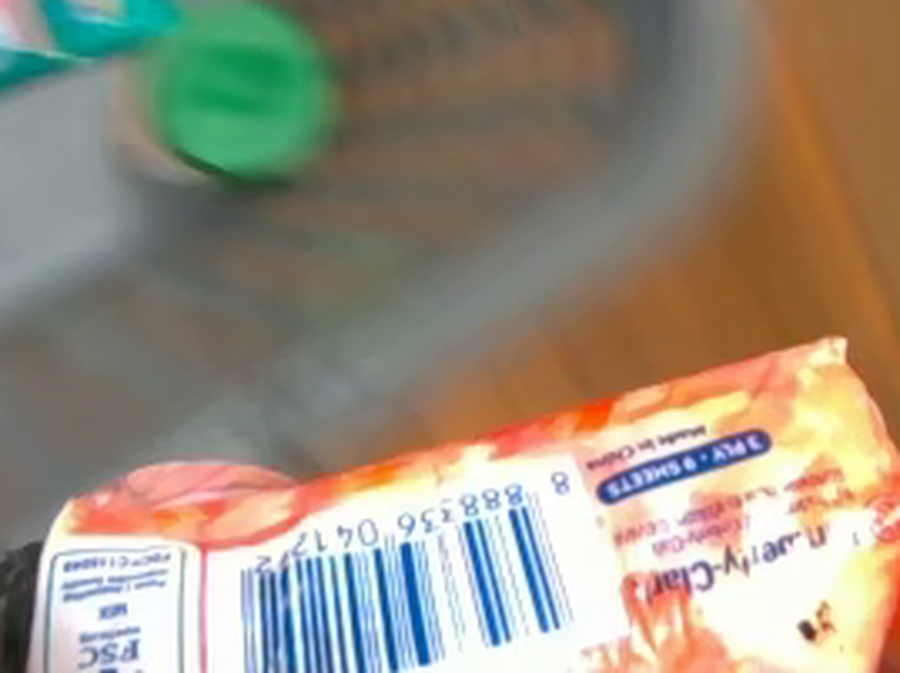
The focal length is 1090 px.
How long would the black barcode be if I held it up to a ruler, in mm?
24 mm
